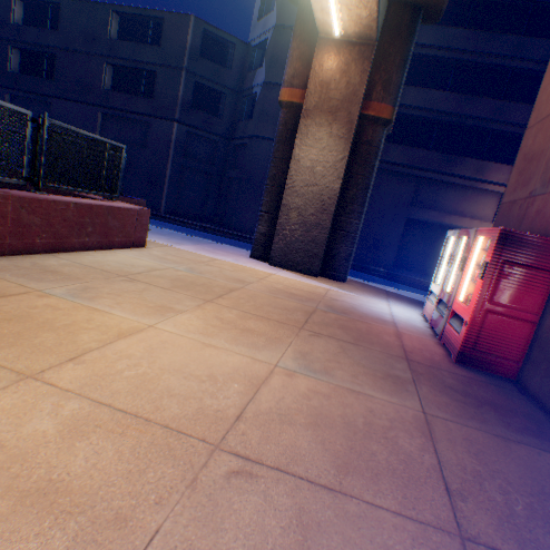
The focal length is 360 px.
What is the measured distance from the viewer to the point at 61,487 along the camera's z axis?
1.76 metres

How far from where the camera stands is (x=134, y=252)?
313 inches

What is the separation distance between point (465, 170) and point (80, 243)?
62.6 ft

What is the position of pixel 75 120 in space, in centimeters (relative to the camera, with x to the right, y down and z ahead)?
(-1326, -1021, 2459)

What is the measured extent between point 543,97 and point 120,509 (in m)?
9.11

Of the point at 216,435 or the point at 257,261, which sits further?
the point at 257,261

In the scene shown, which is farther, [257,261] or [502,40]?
[502,40]

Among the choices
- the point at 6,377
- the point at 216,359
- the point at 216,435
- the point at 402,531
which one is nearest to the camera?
the point at 402,531

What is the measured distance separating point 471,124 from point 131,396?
21.5 meters

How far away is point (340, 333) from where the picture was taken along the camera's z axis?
5.34 meters

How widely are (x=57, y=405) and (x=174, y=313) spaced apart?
229 cm

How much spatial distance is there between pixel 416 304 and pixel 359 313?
11.2ft

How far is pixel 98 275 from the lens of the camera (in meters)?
5.55

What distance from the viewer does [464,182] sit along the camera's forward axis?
18992 millimetres

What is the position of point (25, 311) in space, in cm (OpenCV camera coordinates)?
(-254, 38, 370)

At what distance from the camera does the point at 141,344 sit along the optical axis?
11.5ft

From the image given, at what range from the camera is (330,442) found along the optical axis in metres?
2.57

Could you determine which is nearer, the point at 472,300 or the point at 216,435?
the point at 216,435

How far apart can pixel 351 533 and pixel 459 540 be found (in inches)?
25.7

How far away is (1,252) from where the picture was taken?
539 centimetres

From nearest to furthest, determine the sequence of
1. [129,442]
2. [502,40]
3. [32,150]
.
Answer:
[129,442] < [32,150] < [502,40]

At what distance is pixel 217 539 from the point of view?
164 centimetres

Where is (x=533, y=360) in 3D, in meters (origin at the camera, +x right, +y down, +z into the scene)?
(3.47, 1.15, 4.62)
